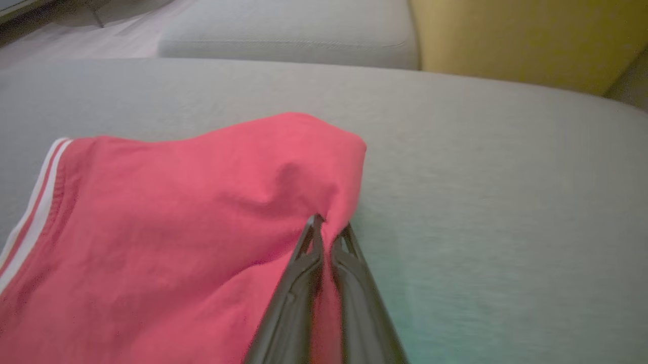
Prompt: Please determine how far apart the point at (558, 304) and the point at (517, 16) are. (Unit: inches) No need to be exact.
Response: About 16 in apart.

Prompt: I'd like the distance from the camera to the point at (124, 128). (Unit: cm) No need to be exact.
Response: It's 24 cm away.

